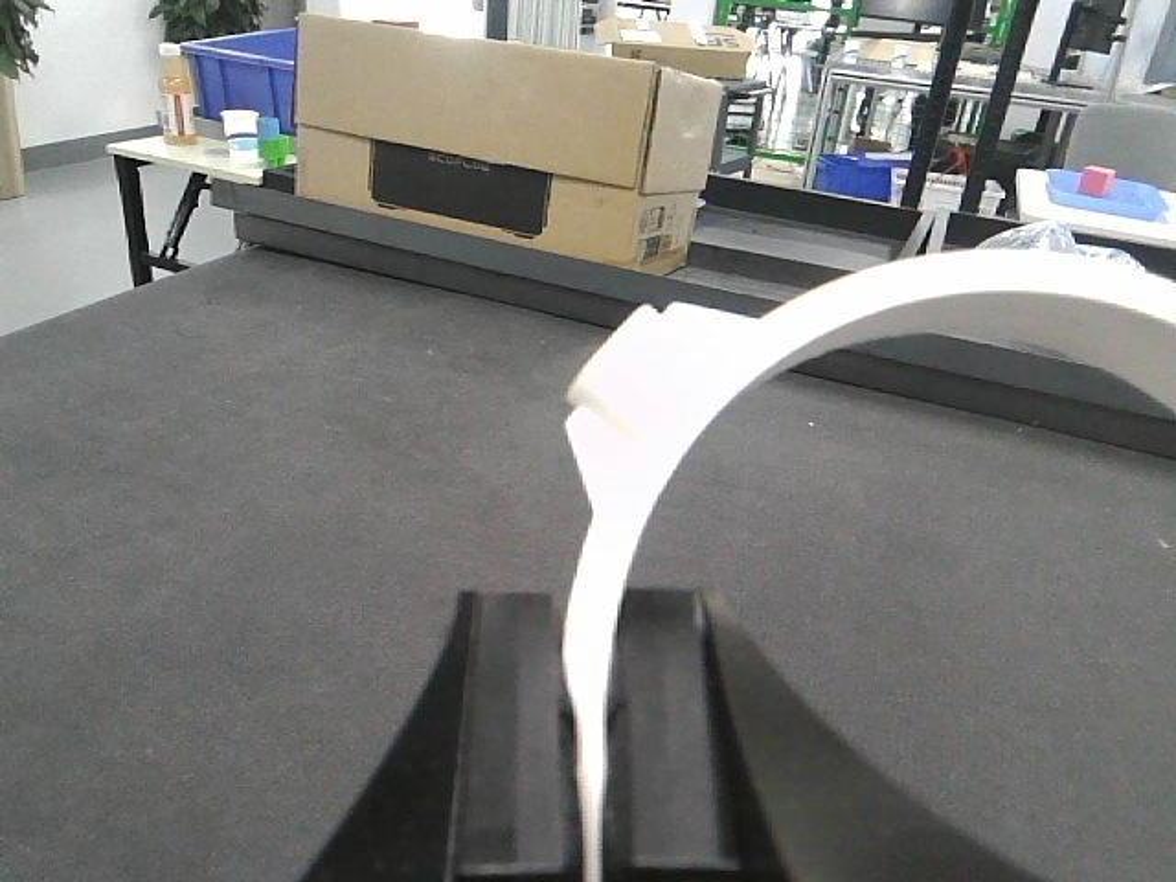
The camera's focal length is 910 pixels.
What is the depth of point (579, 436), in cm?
13.5
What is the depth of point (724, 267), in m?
1.23
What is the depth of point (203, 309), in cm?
103.1
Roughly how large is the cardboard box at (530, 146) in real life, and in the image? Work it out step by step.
Physical size ≈ 51.7 cm
Edges: (296, 108), (706, 176)
Size in the image = √((706 - 296)² + (176 - 108)²) = 416 px
